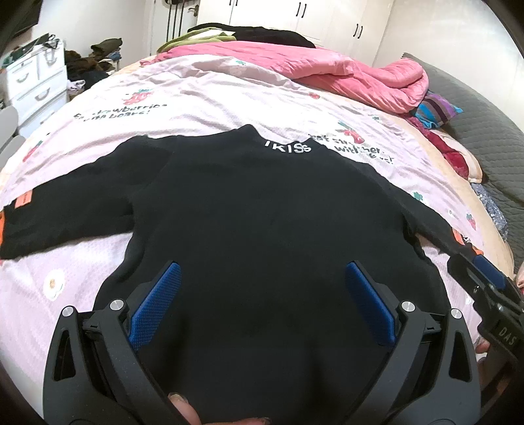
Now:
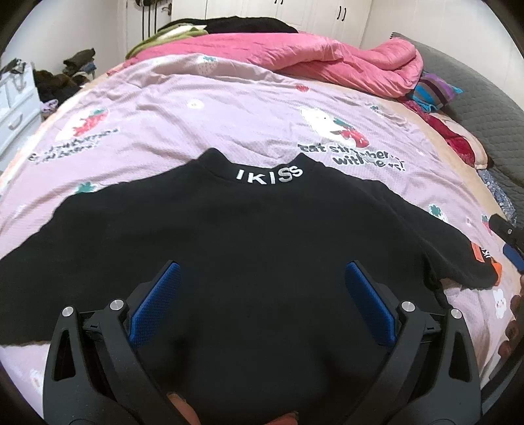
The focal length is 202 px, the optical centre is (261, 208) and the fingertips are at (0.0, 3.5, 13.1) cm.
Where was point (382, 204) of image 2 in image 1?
[370, 179]
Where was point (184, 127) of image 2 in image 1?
[224, 110]
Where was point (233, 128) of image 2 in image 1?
[260, 116]
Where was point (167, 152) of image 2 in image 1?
[213, 124]
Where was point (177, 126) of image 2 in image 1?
[218, 108]
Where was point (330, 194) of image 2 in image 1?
[330, 164]
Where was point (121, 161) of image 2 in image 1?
[173, 124]
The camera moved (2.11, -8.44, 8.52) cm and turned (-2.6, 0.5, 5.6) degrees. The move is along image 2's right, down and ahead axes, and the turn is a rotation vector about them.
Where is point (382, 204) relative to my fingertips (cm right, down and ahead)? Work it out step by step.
Match in image 1: (370, 179)
Lens distortion: too large to triangulate
Estimated depth ≈ 23.5 cm
Right of the camera ≈ 16.1 cm
Down from the camera ≈ -0.6 cm
From the fingertips = (right, down, depth) - fingertips = (16.1, -0.6, 23.5) - (0.0, 3.5, 13.1) = (16.1, -4.1, 10.4) cm
If I closed now, would that point be between the fingertips? no
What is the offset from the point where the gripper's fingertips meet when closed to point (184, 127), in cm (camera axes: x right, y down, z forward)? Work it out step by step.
Match in image 1: (224, 110)
Lens distortion: too large to triangulate
Estimated depth ≈ 28.5 cm
Right of the camera ≈ -12.2 cm
Down from the camera ≈ -12.7 cm
From the fingertips = (right, down, depth) - fingertips = (-12.2, -12.7, 28.5) - (0.0, 3.5, 13.1) = (-12.2, -16.2, 15.4) cm
If I closed now, would that point be between the fingertips? no
